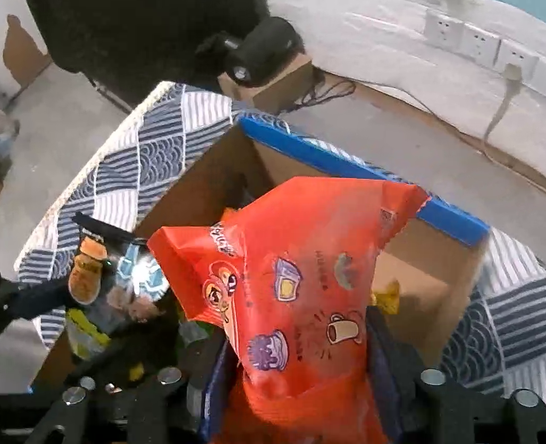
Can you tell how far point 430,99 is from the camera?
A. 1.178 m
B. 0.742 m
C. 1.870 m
B
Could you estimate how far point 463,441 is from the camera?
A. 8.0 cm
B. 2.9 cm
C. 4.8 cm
C
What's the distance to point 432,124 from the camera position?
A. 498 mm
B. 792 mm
B
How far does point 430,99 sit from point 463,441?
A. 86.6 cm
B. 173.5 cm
A
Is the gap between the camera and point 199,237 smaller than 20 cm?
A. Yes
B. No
A
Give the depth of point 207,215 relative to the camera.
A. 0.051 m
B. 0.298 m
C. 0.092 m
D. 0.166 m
B
